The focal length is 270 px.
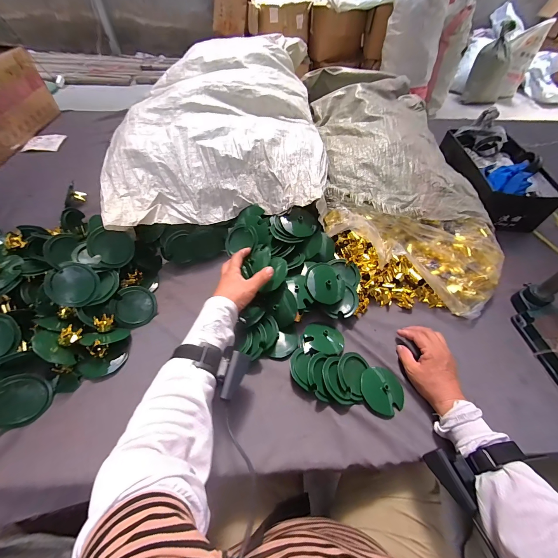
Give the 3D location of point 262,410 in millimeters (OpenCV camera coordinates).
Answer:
(-26, 212, 426)

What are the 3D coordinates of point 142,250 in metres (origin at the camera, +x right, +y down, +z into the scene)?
(-0.307, -0.065, 0.599)

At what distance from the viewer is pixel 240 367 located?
395 mm

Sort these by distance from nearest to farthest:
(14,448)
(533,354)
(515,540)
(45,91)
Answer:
(515,540) → (14,448) → (533,354) → (45,91)

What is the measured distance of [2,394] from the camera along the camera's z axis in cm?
39.3

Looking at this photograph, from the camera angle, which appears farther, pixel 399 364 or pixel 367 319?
pixel 367 319

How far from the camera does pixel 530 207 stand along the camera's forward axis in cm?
67.2

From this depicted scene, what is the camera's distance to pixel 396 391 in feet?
1.482

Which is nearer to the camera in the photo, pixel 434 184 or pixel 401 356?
pixel 401 356

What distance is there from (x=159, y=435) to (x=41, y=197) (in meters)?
0.825

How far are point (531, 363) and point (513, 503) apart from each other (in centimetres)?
29.1

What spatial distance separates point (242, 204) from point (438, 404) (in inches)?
20.19

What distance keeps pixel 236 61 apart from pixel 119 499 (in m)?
1.013

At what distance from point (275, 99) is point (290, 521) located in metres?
0.839

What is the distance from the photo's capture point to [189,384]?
1.063ft

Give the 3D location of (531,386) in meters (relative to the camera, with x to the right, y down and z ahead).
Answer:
(0.433, 0.184, 0.456)

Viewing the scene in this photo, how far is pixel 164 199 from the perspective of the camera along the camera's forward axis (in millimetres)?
550

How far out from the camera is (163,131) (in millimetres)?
570

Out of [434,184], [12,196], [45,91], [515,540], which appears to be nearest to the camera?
[515,540]

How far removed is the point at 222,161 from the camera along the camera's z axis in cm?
56.8

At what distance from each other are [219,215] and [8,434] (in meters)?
0.491

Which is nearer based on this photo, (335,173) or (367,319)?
(367,319)

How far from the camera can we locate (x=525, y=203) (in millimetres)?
678
